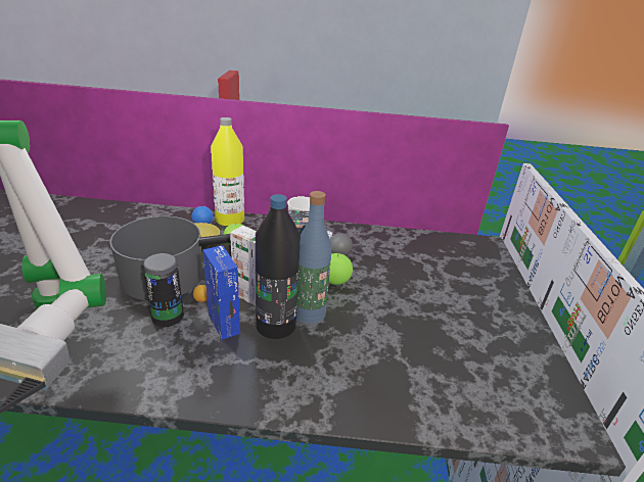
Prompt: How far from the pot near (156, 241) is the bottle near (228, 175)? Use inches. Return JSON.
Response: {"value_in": 10.5}

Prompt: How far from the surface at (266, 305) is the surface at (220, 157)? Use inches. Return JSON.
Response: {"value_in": 20.2}

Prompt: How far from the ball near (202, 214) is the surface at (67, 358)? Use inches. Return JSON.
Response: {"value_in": 25.5}

